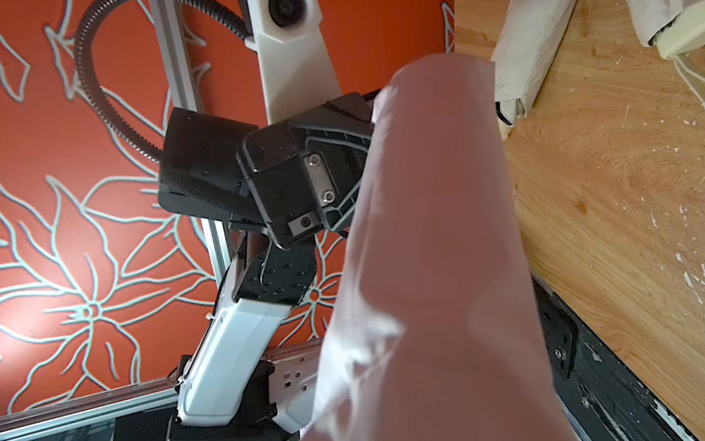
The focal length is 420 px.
Let me know the depth of the point at x=326, y=394.
a: 19.7 cm
b: 9.7 cm
b
Give an estimate of the distance between the point at x=561, y=163 and the point at x=177, y=9.
a: 35.0 cm
b: 55.5 cm
b
Estimate how far from the lens the point at x=561, y=163 is.
a: 64.7 cm
b: 100.7 cm
c: 41.6 cm
c
